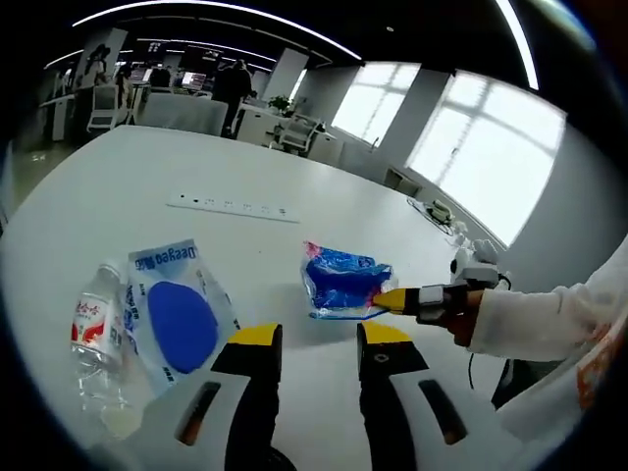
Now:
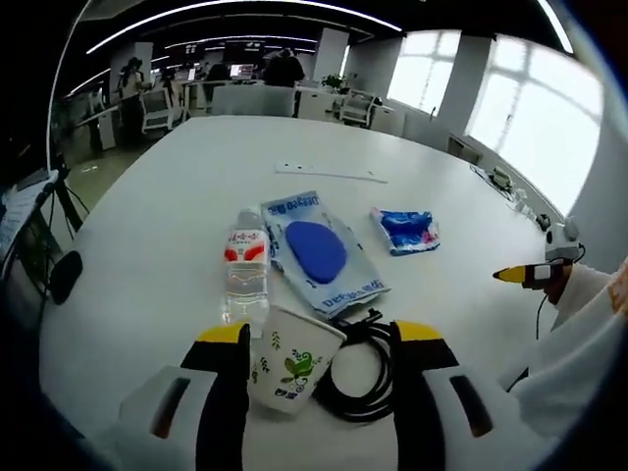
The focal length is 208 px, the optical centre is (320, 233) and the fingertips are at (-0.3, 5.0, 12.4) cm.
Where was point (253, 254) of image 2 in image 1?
[91, 336]
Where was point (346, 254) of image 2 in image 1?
[217, 334]
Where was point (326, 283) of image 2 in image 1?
[186, 373]
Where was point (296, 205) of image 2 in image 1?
[167, 259]
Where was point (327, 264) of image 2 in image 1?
[190, 346]
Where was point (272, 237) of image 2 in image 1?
[131, 303]
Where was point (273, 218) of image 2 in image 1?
[139, 274]
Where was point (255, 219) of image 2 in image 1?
[111, 279]
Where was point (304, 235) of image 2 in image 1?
[168, 304]
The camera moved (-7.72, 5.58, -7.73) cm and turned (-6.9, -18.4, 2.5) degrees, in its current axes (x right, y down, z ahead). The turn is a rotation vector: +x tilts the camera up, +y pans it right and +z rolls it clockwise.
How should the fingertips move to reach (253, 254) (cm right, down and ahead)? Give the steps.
Match in image 1: (91, 336)
Lens distortion: too large to triangulate
Depth ≈ 20.7 cm
Right of the camera ≈ -6.9 cm
Down from the camera ≈ 2.2 cm
From the fingertips = (right, down, depth) - fingertips = (-6.9, 2.2, 20.7) - (-0.3, 5.0, 12.4) = (-6.6, -2.8, 8.3) cm
Between the fingers? no
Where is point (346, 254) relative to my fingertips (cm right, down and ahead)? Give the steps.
Match in image 1: (217, 334)
Lens distortion: too large to triangulate
Depth ≈ 29.6 cm
Right of the camera = (x - centre x) · depth / focal length = (346 - 320) · 29.6 / 208 = 3.7 cm
Down from the camera = (y - centre y) · depth / focal length = (254 - 233) · 29.6 / 208 = 3.0 cm
From the fingertips = (right, down, depth) - fingertips = (3.7, 3.0, 29.6) - (-0.3, 5.0, 12.4) = (4.0, -2.0, 17.2) cm
Between the fingers? no
